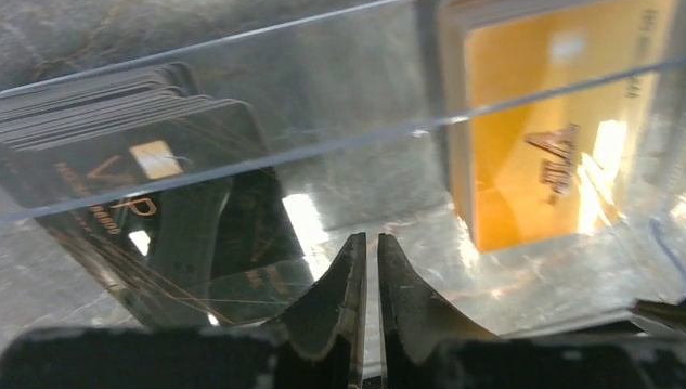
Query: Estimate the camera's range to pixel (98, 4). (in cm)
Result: Estimated at 13.0 cm.
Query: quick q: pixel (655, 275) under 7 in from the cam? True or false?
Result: False.
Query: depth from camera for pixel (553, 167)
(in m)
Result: 0.144 m or so.
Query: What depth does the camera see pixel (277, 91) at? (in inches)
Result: About 5.9 in from the camera.
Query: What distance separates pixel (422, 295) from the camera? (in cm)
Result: Estimated at 9.5 cm.
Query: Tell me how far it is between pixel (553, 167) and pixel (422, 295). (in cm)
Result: The distance is about 7.7 cm.
